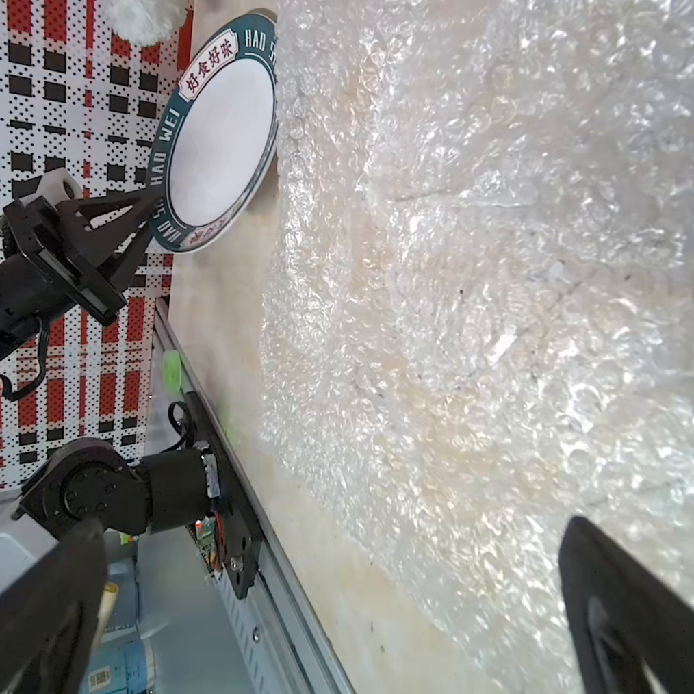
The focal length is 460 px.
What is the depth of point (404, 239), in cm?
21.3
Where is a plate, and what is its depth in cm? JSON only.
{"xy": [217, 131], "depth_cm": 41.1}
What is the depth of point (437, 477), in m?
0.198
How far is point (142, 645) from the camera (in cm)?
74.1
